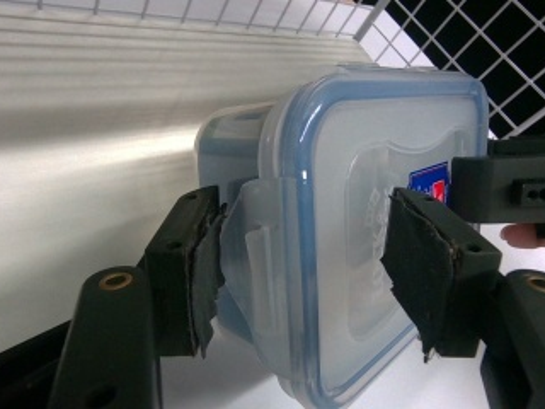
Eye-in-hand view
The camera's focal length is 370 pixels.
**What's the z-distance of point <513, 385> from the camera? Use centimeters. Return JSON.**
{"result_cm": 6.2}

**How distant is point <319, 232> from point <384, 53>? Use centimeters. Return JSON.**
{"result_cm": 30.4}

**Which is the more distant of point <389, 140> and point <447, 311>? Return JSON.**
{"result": "point <389, 140>"}

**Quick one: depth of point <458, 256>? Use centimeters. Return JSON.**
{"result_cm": 7.1}

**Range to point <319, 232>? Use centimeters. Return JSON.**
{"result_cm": 8.7}

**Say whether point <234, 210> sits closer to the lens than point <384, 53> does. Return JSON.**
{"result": true}

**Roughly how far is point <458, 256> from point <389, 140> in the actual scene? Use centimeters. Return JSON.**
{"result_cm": 4.4}

